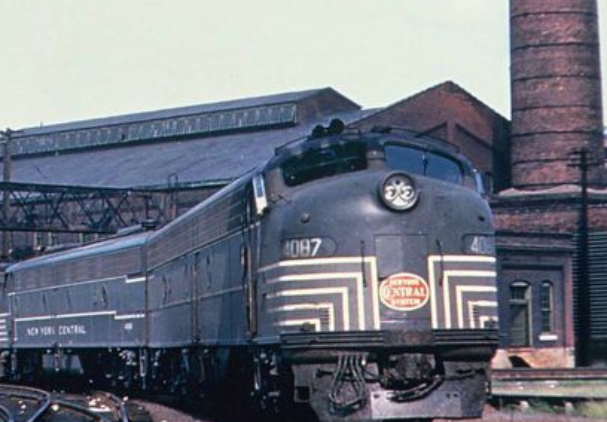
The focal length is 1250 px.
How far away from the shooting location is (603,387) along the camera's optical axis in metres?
30.1

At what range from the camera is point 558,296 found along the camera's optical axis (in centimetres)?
4931

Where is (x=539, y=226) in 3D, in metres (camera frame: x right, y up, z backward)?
(9.58, -0.65, -51.06)

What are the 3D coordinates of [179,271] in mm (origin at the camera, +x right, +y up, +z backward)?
(-1994, -966, -19953)

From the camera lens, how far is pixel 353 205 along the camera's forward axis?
1358 centimetres

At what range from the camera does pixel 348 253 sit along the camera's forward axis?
527 inches

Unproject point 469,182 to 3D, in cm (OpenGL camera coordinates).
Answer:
(196, 34, -1484)

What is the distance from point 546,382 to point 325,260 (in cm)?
2001

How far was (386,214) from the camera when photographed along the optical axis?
44.5ft

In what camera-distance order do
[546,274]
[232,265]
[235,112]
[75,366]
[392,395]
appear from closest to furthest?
[392,395], [232,265], [75,366], [546,274], [235,112]

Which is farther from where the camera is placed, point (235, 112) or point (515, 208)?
point (235, 112)

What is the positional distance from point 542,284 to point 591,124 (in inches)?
301

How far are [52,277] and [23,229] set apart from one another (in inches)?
646

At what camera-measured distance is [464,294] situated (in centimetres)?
1383

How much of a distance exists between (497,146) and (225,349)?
45.8 metres

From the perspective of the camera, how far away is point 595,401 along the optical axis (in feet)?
68.7

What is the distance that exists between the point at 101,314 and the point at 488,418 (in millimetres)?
9799

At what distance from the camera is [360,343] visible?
42.8 ft

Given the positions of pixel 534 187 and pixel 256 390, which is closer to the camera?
pixel 256 390

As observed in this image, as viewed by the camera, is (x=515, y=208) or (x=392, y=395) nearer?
(x=392, y=395)

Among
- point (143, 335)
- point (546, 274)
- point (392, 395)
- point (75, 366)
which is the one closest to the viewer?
point (392, 395)

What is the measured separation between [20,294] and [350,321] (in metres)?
19.4

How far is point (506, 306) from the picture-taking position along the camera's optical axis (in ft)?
156
